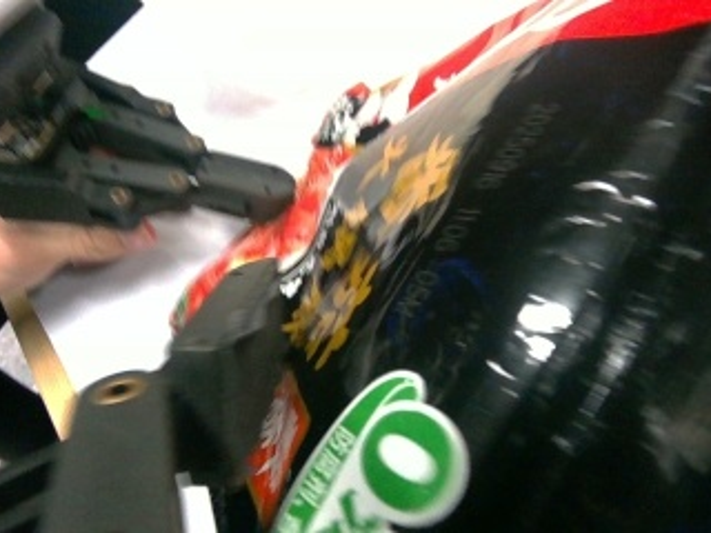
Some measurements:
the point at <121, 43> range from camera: 40.3 centimeters
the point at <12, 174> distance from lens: 18.3 centimeters
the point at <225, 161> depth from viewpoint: 21.1 centimeters
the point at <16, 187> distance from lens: 18.4 centimeters
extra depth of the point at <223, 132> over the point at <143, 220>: 8.8 centimeters
